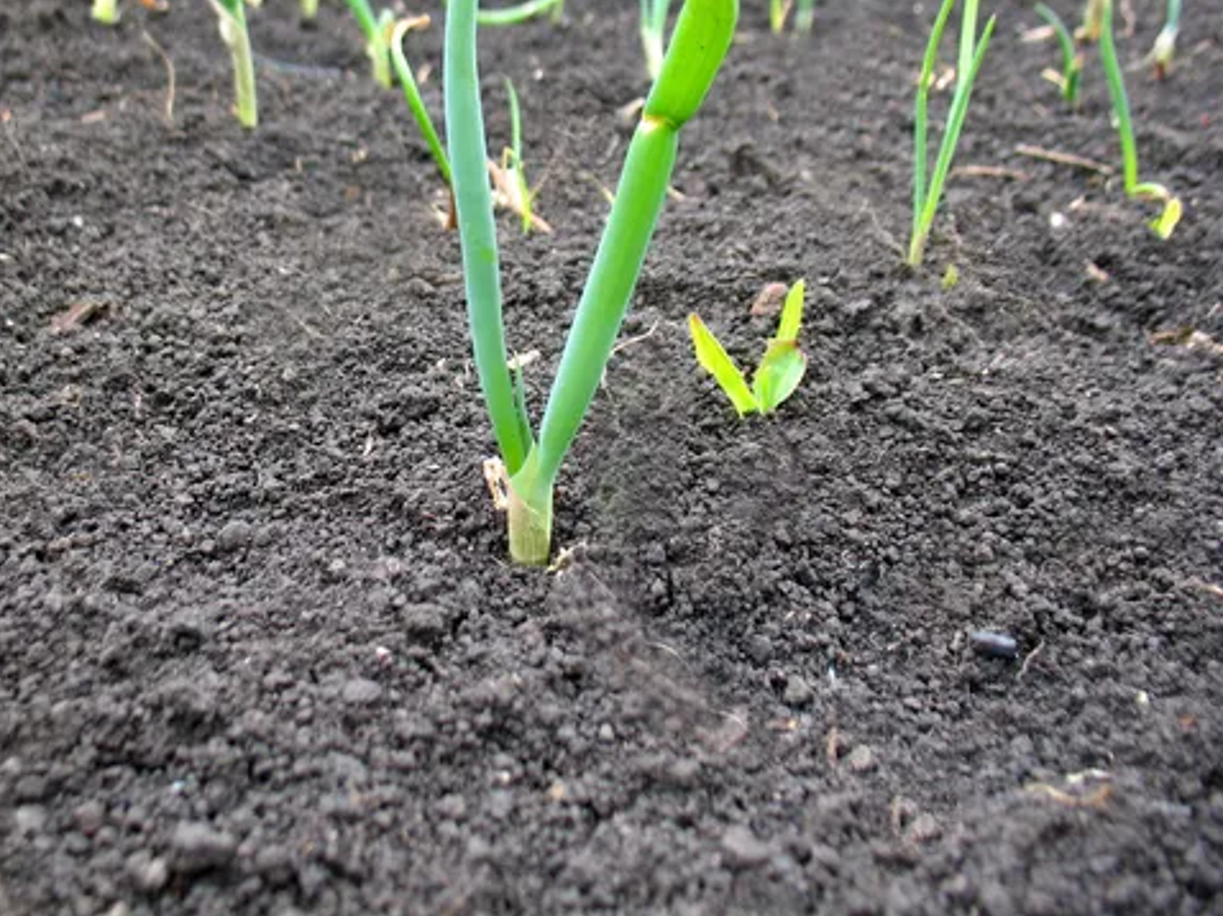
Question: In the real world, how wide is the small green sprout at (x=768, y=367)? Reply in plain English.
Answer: Looks like 0.025 m.

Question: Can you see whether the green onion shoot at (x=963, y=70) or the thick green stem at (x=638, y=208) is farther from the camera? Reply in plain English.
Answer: The green onion shoot is deeper.

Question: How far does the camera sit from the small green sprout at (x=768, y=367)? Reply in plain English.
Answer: The depth is 0.451 m.

